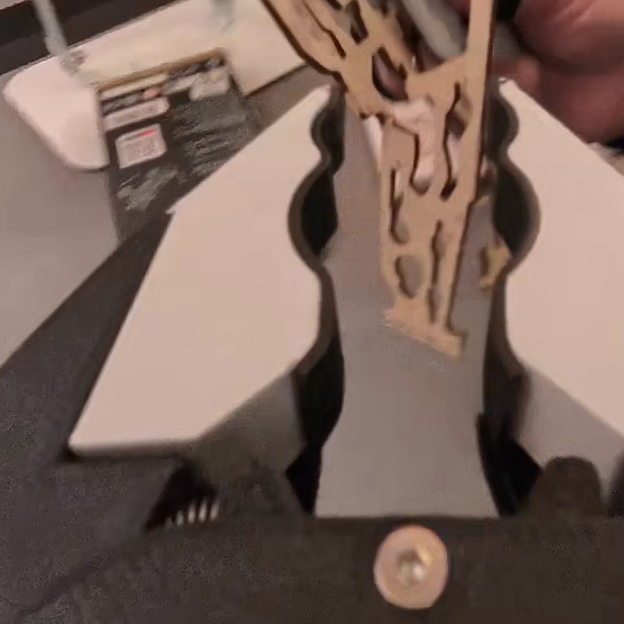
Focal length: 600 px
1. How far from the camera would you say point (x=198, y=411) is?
2.9 inches
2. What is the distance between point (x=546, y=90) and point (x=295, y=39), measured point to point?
5.3 inches
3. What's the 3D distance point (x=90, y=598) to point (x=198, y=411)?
0.8 inches
